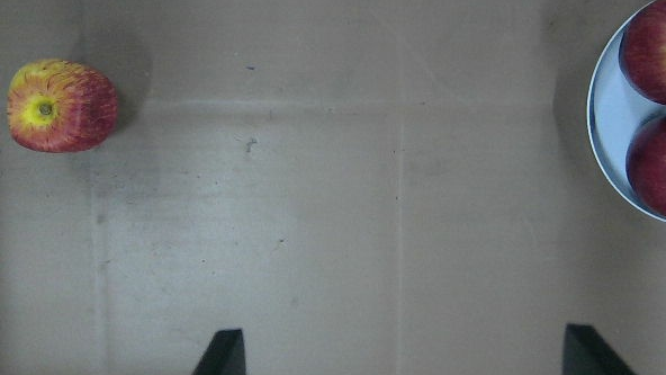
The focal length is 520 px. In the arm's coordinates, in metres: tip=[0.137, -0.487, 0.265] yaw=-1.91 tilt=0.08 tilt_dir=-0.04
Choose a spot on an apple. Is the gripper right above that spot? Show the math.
Apple: at (61, 100)
Going straight down, the gripper lands at: (386, 216)
Gap right in the picture ≈ -0.225 m
Gap up in the picture ≈ 0.094 m
Picture right, in the arm's axes = (cos(yaw), sin(yaw)) = (cos(-1.91), sin(-1.91)) = (-0.333, -0.943)
Picture up, in the arm's axes = (-sin(yaw), cos(yaw)) = (0.943, -0.333)
Move = gap right × picture right + gap up × picture up = -0.225 × (-0.333, -0.943) + 0.094 × (0.943, -0.333) = (0.164, 0.181) m
Target = tip + move = (0.137, -0.487) + (0.164, 0.181) = (0.301, -0.306) m
Length of the move = √(0.164² + 0.181²) = 0.244 m
Lined up (within 0.02 m)? 0.244 ≥ 0.02, so no
